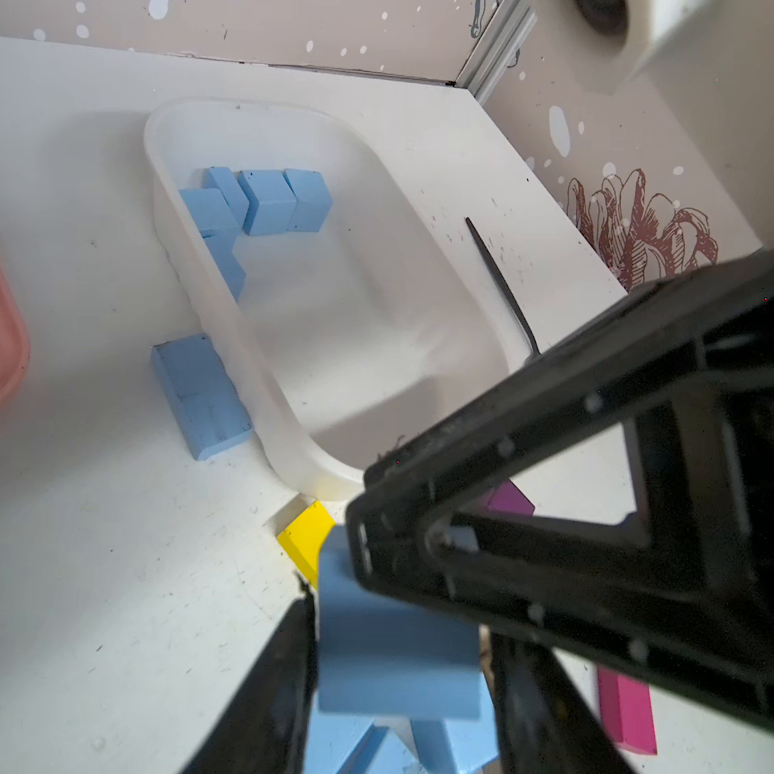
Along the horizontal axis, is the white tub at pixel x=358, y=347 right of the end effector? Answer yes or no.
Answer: no
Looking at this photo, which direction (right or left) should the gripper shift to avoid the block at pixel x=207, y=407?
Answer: right
